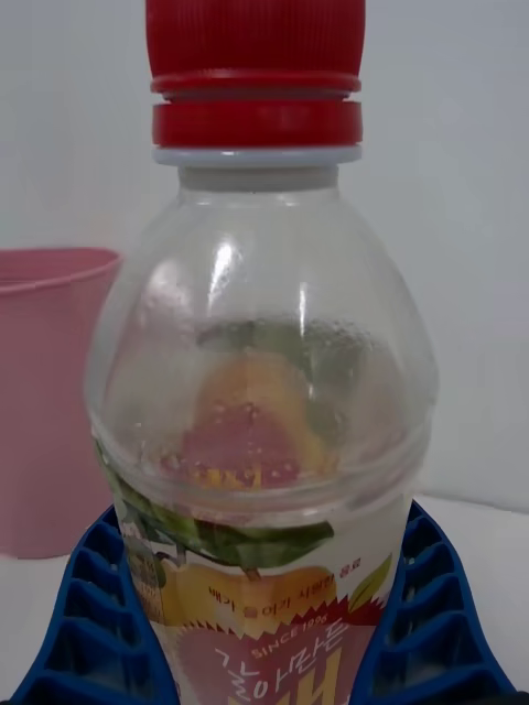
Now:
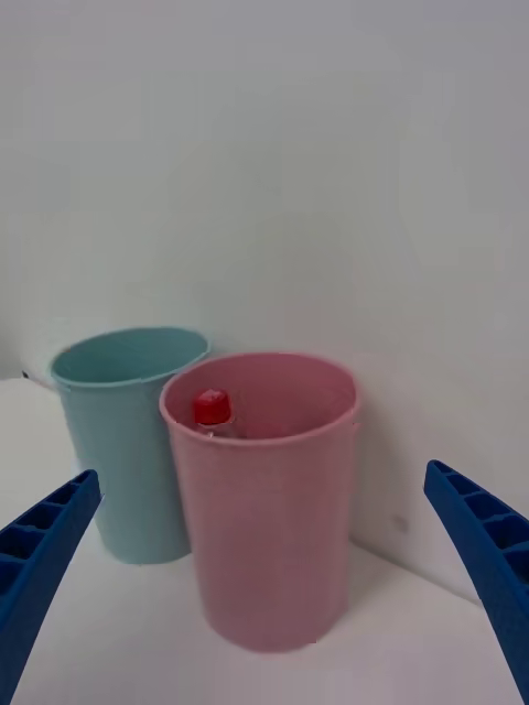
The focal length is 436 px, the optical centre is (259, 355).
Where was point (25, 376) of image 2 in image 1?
out of view
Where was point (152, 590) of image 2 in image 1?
out of view
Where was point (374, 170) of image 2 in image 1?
[111, 36]
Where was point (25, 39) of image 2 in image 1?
out of view
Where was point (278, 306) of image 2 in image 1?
[43, 206]
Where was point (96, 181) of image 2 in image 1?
out of view
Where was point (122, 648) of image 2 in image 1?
out of view
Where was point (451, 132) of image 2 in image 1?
out of view
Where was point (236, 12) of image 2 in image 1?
out of view
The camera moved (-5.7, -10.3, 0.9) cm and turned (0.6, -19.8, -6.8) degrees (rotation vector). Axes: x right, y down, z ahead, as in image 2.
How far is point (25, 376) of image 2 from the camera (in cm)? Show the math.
Same point in image 1: out of view, so can't triangulate
Depth by eye ≈ 96.9 cm
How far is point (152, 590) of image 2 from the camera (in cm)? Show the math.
Same point in image 1: out of view, so can't triangulate
Depth by eye ≈ 43.3 cm
